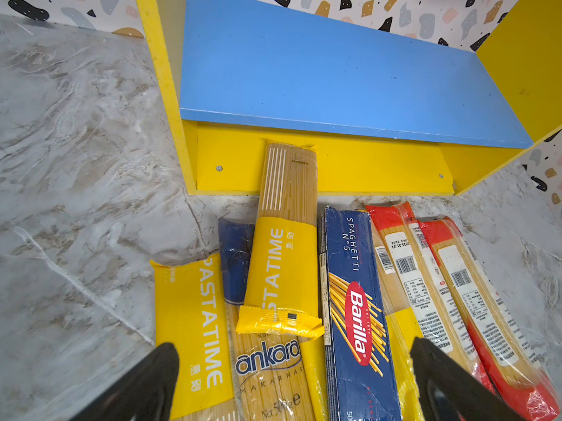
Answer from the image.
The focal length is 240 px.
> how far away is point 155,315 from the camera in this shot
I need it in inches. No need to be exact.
11 inches
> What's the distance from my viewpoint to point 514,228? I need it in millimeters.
456 millimeters
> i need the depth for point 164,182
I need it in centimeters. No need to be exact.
35 centimeters
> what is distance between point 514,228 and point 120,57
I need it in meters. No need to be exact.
0.80 meters
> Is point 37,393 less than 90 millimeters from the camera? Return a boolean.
False
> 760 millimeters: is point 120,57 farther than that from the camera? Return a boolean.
False
